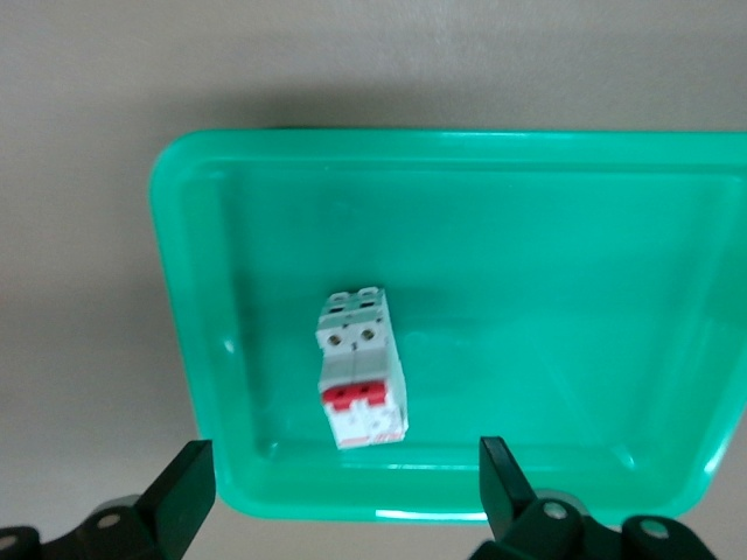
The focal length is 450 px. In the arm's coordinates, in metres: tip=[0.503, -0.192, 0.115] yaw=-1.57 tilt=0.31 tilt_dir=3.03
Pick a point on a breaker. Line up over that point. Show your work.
Breaker: pixel (361, 370)
Spot straight below the gripper: (358, 337)
Gap right in the picture ~ 0.001 m
Gap up in the picture ~ -0.010 m
Picture right, in the arm's axes = (cos(yaw), sin(yaw)) = (cos(-1.57), sin(-1.57)) = (0.001, -1.000)
Picture up, in the arm's axes = (-sin(yaw), cos(yaw)) = (1.000, 0.001)
Move = gap right * picture right + gap up * picture up = 0.001 * (0.001, -1.000) + (-0.010) * (1.000, 0.001) = (-0.010, -0.001) m
Goal = tip + move = (0.503, -0.192) + (-0.010, -0.001) = (0.493, -0.193) m
Length of the move = sqrt((-0.010)**2 + (-0.001)**2) = 0.010 m
Lined up before moving (within 0.02 m)? 0.010 < 0.02, so yes
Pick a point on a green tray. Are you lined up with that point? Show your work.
Green tray: pixel (584, 292)
Spot straight below the gripper: (358, 337)
Gap right in the picture ~ 0.130 m
Gap up in the picture ~ 0.006 m
Picture right, in the arm's axes = (cos(yaw), sin(yaw)) = (cos(-1.57), sin(-1.57)) = (0.001, -1.000)
Picture up, in the arm's axes = (-sin(yaw), cos(yaw)) = (1.000, 0.001)
Move = gap right * picture right + gap up * picture up = 0.130 * (0.001, -1.000) + 0.006 * (1.000, 0.001) = (0.006, -0.130) m
Goal = tip + move = (0.503, -0.192) + (0.006, -0.130) = (0.509, -0.322) m
Length of the move = sqrt(0.006**2 + (-0.130)**2) = 0.130 m
Lined up (within 0.02 m)? 0.130 >= 0.02, so no
